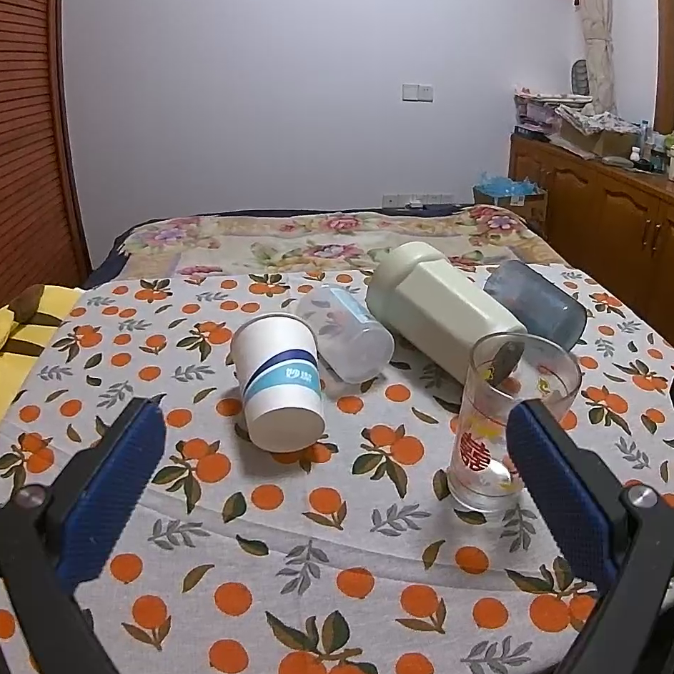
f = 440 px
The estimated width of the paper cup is 2.2 inches.
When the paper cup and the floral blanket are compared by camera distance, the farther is the floral blanket.
